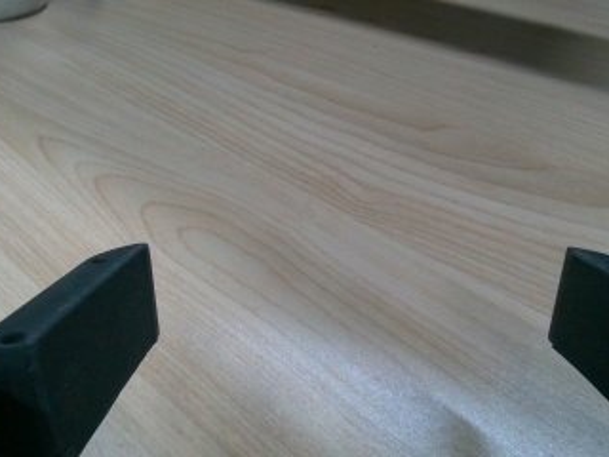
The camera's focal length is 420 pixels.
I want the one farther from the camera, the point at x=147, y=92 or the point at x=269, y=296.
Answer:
point at x=147, y=92
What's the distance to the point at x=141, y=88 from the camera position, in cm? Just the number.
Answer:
28.7
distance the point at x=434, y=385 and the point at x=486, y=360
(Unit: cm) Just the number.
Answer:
2.4
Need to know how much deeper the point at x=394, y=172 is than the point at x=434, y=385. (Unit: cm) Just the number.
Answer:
8.2
